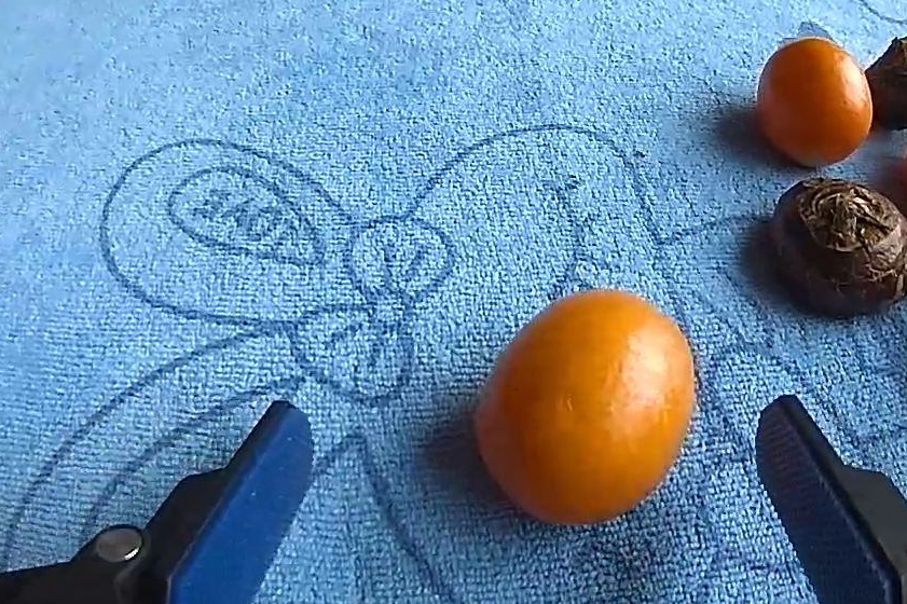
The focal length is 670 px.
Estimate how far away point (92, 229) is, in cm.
15.2
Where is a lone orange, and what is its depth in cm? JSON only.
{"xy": [587, 407], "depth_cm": 10.3}
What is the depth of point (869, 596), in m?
0.07
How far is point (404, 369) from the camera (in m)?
0.14
